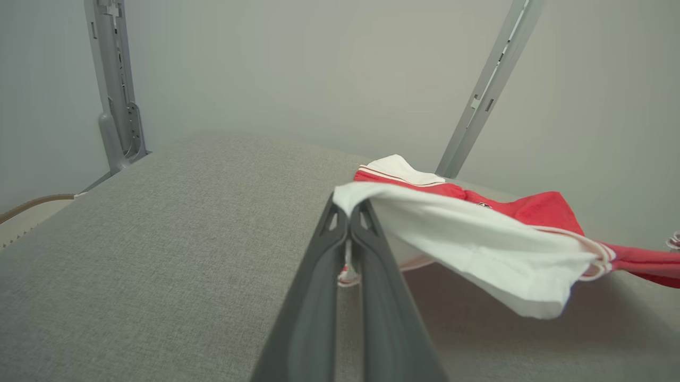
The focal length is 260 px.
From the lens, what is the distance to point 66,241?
225mm

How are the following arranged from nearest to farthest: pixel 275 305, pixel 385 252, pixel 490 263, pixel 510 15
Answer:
pixel 385 252, pixel 490 263, pixel 275 305, pixel 510 15

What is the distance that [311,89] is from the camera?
732mm

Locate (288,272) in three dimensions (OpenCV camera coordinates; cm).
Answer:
(-4.6, 8.3, 24.0)

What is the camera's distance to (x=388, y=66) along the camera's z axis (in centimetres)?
68.9

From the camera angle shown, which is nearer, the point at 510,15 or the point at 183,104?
the point at 510,15

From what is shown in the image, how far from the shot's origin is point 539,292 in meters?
0.112

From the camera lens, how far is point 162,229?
25.2 cm

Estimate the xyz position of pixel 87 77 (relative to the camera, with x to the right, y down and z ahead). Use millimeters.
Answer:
(-587, -249, 580)

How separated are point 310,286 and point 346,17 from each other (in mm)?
724

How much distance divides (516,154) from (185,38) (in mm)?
1008

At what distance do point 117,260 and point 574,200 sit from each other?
116.8 centimetres

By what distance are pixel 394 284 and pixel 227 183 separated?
31.3cm

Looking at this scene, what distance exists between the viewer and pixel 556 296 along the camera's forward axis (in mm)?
111

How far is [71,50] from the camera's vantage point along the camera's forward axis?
1.716ft

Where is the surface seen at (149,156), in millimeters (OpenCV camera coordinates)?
(-284, -41, 384)

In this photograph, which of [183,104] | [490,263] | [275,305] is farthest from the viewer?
[183,104]

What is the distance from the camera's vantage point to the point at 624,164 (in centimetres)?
77.3

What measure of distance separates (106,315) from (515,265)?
0.872 ft

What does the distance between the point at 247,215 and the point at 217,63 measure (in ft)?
1.986

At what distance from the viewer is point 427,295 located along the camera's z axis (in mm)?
252

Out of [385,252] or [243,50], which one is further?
[243,50]

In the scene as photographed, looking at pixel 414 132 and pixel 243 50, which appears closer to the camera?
pixel 243 50
